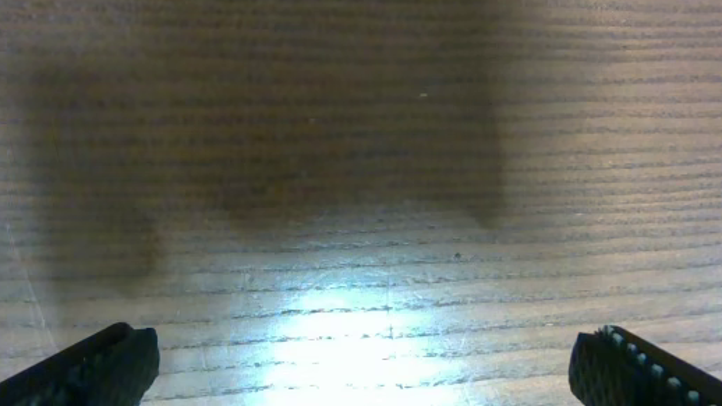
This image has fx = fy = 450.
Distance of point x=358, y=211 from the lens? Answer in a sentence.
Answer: In camera coordinates, point x=358, y=211 has a depth of 11.9 cm.
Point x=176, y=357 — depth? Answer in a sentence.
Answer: Along the camera's viewing axis, point x=176, y=357 is 11.8 cm out.
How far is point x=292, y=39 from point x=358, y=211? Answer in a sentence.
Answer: A string stretched from point x=292, y=39 to point x=358, y=211 would measure 4.6 cm.
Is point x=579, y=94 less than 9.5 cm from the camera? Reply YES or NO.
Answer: NO.
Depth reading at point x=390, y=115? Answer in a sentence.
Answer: Measured from the camera, point x=390, y=115 is 11.6 cm away.
